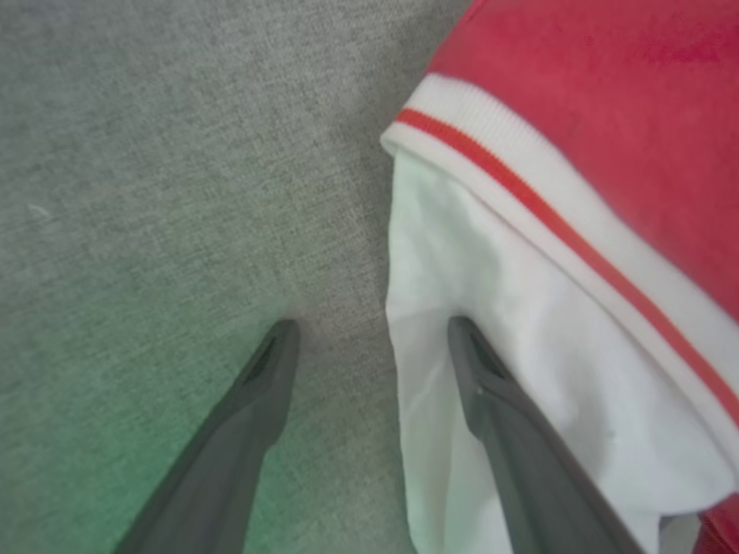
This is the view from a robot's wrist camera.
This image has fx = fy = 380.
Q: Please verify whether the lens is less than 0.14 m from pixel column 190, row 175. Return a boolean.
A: True
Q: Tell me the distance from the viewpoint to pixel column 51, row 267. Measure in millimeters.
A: I'd say 80 mm.
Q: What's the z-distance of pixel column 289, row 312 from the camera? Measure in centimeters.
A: Looks like 9.1 cm.
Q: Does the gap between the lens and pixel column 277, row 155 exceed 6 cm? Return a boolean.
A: True
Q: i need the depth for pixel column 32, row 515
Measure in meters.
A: Roughly 0.082 m from the viewpoint.
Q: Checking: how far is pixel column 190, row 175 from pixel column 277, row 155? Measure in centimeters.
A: I'd say 2.0 cm.
